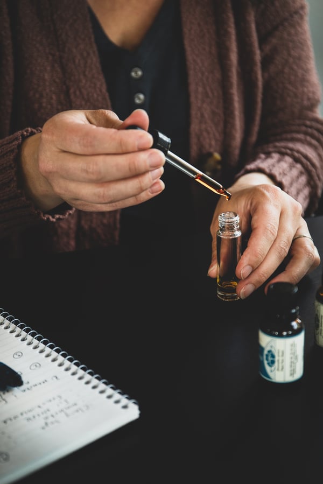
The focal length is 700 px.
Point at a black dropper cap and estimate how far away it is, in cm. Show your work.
Location: (283, 299)
Opposite edges: (275, 282), (289, 315)
Size in pixels = sqrt((289 - 275)**2 + (315 - 282)**2) = 36 px
Physical size ~ 2.5 cm
Depth = focal length * physical size / size in pixels = 700 * 2.5 / 36 = 48.6 cm
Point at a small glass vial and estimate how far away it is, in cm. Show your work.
Location: (281, 336)
Opposite edges: (280, 382), (282, 282)
Size in pixels = sqrt((282 - 280)**2 + (382 - 282)**2) = 100 px
Physical size ~ 7.0 cm
Depth = focal length * physical size / size in pixels = 700 * 7.0 / 100 = 49.0 cm
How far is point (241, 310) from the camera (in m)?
0.603
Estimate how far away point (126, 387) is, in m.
0.512
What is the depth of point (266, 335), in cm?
49.4
